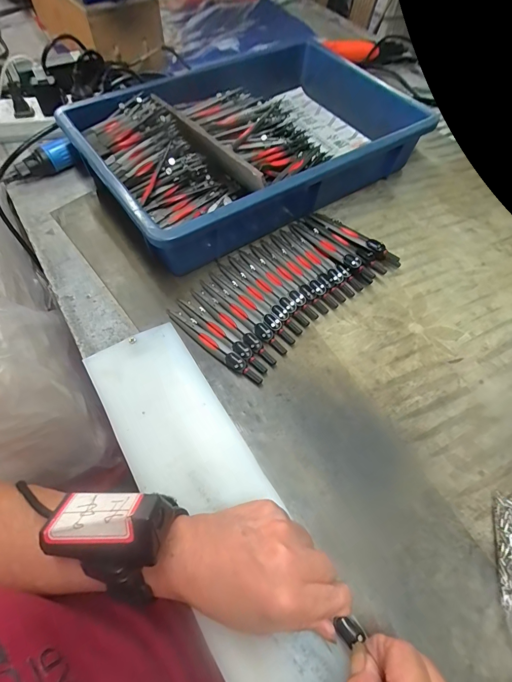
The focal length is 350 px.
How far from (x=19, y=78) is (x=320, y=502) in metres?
0.743

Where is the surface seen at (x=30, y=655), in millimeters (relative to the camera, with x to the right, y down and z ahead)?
(-109, 152, 168)

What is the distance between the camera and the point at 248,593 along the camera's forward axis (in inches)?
8.22

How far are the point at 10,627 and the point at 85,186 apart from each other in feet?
1.587

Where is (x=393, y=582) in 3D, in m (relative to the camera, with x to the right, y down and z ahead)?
(0.105, 0.184, 0.265)

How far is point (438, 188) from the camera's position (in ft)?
1.680

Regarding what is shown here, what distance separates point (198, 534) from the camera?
0.236 meters

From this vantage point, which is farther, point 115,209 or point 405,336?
point 115,209

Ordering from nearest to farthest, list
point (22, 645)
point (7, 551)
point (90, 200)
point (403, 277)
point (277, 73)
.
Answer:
point (22, 645)
point (7, 551)
point (403, 277)
point (90, 200)
point (277, 73)

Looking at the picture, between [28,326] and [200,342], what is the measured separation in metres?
0.152

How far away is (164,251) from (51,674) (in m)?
0.311

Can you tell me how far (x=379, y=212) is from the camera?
48.4 cm

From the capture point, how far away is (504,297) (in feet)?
1.365

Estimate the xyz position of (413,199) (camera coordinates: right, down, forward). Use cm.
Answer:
(22.7, -20.3, 50.1)

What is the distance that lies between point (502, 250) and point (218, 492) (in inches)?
18.04

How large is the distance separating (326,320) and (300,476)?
169mm

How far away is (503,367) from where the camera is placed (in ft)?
1.210

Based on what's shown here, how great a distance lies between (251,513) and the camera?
0.245 meters

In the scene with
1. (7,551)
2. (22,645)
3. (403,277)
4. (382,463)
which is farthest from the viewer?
(403,277)

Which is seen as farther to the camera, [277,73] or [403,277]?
[277,73]

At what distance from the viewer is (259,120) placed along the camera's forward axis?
0.451 metres

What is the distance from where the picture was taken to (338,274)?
0.406m

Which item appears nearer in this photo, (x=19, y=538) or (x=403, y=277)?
(x=19, y=538)
